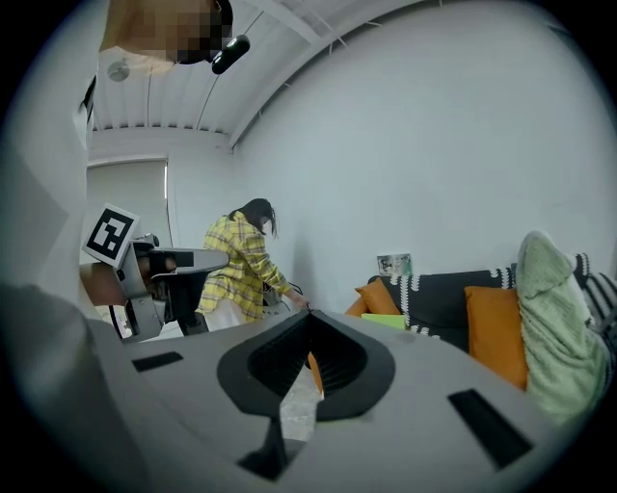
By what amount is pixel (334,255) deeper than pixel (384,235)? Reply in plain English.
The distance from the camera to pixel (334,255) exceeds that to pixel (384,235) by 29.4 centimetres.
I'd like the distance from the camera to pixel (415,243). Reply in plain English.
Pixel (415,243) lies at roughly 77.2 centimetres from the camera.
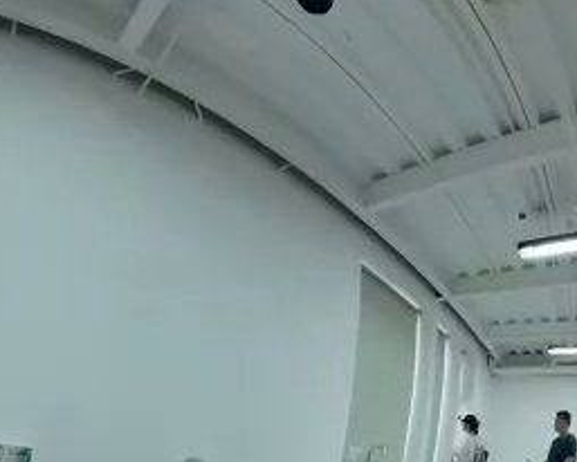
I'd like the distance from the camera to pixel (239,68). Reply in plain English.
Pixel (239,68) lies at roughly 204.5 centimetres from the camera.
